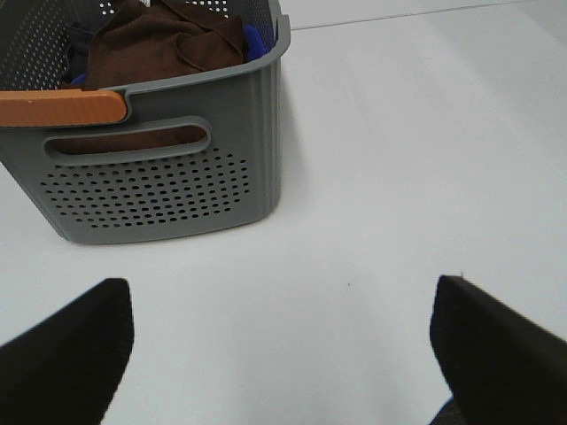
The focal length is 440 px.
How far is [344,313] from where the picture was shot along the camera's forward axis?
0.383 m

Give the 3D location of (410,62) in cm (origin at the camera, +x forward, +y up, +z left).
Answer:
(63.5, 18.9, -18.6)

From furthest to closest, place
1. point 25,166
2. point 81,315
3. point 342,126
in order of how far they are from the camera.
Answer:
point 342,126, point 25,166, point 81,315

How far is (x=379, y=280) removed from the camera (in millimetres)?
403

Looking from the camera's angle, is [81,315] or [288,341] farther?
[288,341]

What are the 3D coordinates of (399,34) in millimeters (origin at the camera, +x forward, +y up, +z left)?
(684, 246, -182)

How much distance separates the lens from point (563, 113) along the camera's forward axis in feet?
1.808

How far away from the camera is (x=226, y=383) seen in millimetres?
347

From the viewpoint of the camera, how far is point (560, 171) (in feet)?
1.596

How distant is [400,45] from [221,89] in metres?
0.448

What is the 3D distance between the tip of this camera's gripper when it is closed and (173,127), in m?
0.222

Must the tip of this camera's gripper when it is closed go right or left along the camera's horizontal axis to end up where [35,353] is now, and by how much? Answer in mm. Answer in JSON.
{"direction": "left", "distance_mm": 44}

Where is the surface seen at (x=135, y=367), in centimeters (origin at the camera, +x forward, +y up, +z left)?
(35.8, -14.1, 11.9)

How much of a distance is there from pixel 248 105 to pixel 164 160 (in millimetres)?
83

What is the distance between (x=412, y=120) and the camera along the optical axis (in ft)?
1.802

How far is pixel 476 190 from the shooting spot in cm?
47.1

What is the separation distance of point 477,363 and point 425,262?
1.081 ft

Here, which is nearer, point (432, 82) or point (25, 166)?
point (25, 166)

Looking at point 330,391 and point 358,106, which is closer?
point 330,391

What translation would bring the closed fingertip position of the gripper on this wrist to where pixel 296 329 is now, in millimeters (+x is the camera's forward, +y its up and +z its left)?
(253, -85, -12)

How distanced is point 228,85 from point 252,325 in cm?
20.3

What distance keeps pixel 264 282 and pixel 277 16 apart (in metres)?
0.235

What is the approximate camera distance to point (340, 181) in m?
0.485

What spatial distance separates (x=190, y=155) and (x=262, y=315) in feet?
0.500

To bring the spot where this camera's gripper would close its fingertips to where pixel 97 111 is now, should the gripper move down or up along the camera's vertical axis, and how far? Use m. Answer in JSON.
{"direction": "up", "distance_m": 0.085}

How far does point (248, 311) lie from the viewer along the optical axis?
386 millimetres

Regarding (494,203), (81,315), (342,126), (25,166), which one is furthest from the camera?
(342,126)
